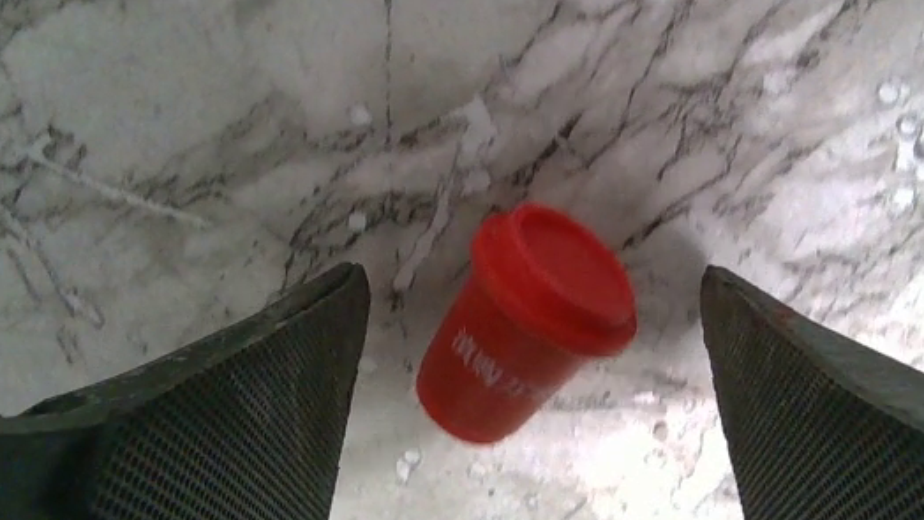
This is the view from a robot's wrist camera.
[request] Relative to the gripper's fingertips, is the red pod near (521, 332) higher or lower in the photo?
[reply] In the photo, the red pod near (521, 332) appears lower than the gripper's fingertips.
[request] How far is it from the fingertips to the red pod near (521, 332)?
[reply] My estimate: 2.9 centimetres.
